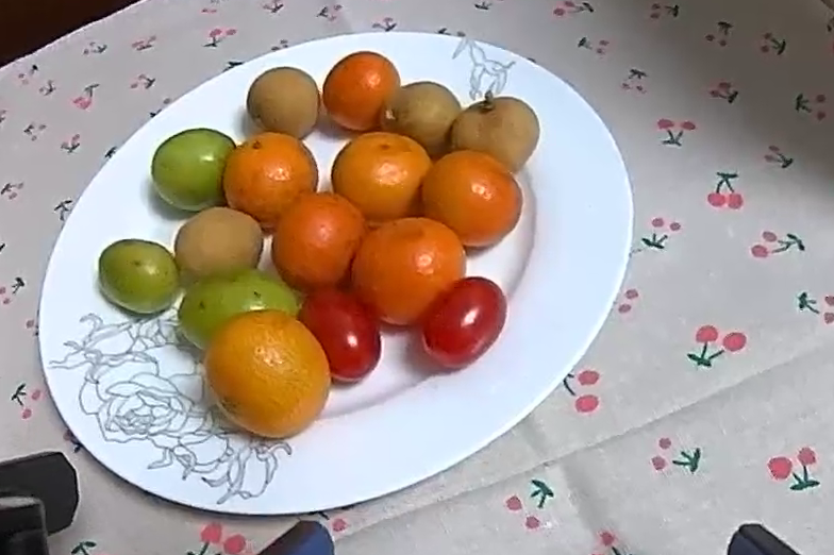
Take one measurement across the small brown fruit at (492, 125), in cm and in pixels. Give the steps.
Actual span ≈ 2.7 cm
Endpoints: (462, 113), (537, 144)
Span in pixels = sqrt((537 - 462)^2 + (144 - 113)^2) = 81 px
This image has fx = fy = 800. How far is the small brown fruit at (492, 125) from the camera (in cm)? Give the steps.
Distance from the camera = focal length * actual span / span in pixels = 800 * 2.7 / 81 = 26.7 cm
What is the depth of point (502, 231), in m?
0.24
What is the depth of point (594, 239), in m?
0.24
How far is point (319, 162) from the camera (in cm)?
27.9
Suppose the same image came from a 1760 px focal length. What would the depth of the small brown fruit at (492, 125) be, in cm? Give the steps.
Distance from the camera = focal length * actual span / span in pixels = 1760 * 2.7 / 81 = 58.7 cm
